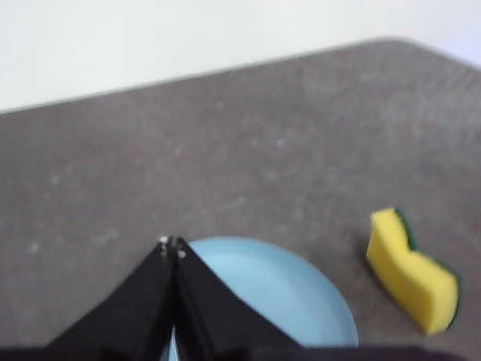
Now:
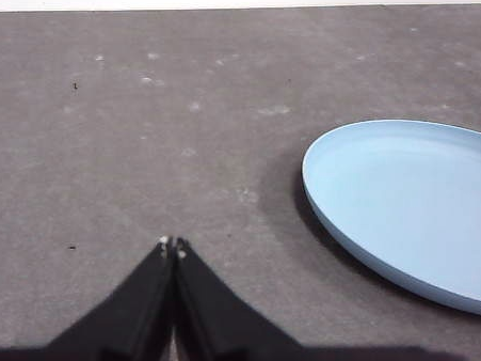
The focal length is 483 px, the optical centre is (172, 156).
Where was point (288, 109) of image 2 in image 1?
[117, 232]
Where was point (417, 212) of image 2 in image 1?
hidden
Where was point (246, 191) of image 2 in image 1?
hidden
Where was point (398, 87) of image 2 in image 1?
[206, 182]
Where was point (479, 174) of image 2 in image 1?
[260, 279]
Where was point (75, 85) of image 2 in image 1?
out of view
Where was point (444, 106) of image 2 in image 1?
[240, 199]
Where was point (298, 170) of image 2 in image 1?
hidden
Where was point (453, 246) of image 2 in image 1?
out of view
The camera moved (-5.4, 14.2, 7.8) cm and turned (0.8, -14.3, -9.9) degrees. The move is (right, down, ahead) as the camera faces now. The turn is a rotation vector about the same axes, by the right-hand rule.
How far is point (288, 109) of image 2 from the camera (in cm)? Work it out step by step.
In image 1: (117, 232)
Lens distortion: small
Without the rotation = (117, 232) rotated by (-0.8, 14.3, 9.9) degrees = (225, 239)
Shift in y = 239 - 109 = 130 px
Pixels from centre = 239 - 156 = 83 px
Depth = (focal length * move down - pixels from centre * move ahead) / shift = (483 * 14.2 - 83 * 7.8) / 130 = (6858.6 - 647.4) / 130 = 6211.2 / 130 = 47.8 cm
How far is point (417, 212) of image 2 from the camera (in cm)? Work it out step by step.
In image 1: hidden, so can't triangulate
Depth: about 33.9 cm
